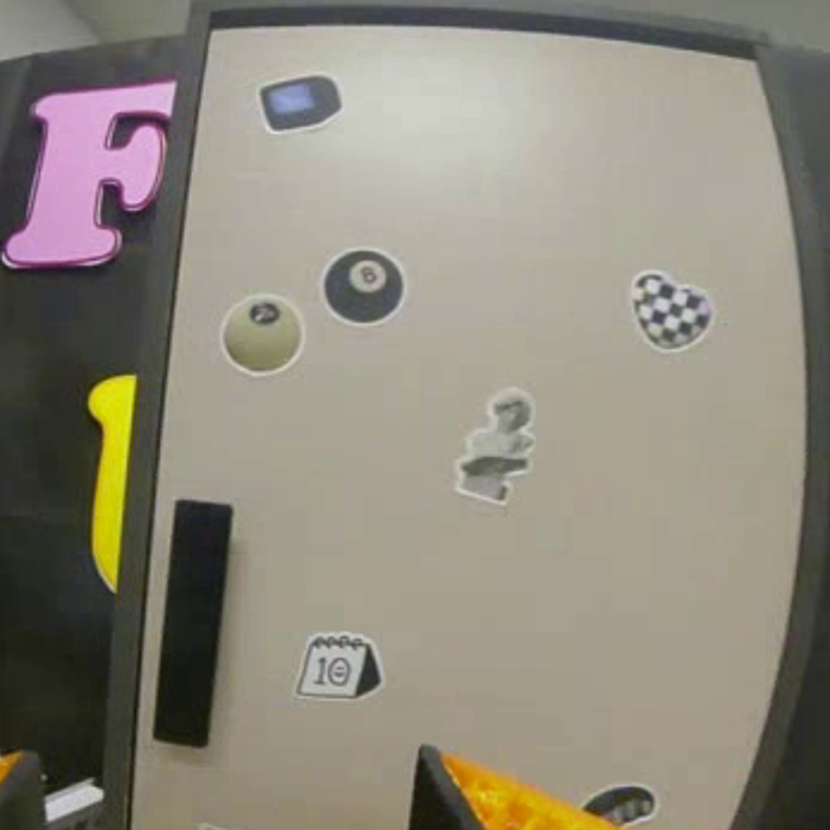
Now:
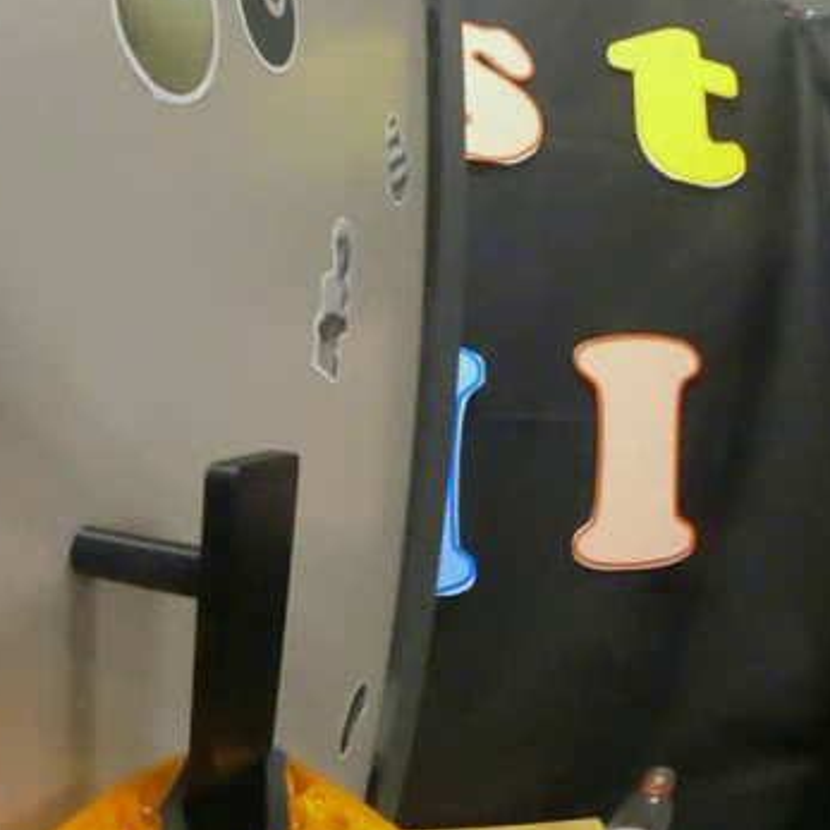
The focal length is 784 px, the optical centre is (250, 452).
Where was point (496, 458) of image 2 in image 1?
hidden
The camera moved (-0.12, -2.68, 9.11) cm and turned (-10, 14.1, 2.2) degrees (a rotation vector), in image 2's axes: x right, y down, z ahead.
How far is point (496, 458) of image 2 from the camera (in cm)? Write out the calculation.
In image 1: hidden, so can't triangulate
Depth ~ 79.3 cm
